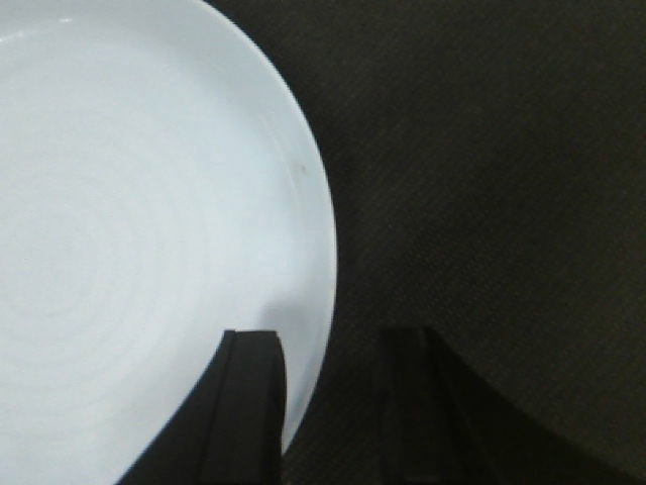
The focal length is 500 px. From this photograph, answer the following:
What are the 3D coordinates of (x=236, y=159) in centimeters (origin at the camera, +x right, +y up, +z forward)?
(-2.6, 2.0, 15.2)

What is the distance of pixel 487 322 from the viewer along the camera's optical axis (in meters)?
0.149

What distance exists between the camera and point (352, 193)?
15.4cm

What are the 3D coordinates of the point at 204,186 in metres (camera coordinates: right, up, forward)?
(-0.036, 0.012, 0.153)

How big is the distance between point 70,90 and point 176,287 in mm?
72

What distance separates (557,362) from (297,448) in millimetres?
80

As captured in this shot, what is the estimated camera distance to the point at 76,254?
15.7cm

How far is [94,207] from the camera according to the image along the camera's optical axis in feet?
0.518

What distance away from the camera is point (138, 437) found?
0.483ft

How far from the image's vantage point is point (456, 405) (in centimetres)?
7.8

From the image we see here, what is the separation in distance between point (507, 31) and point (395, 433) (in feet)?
0.442

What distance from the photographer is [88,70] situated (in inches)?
6.25

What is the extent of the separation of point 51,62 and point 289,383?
0.124 metres

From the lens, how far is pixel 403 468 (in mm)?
68

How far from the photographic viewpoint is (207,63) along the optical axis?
149 millimetres

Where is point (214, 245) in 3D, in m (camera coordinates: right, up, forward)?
(-0.033, -0.006, 0.151)

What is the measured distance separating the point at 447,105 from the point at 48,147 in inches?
5.02

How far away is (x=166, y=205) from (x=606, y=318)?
13.6 cm
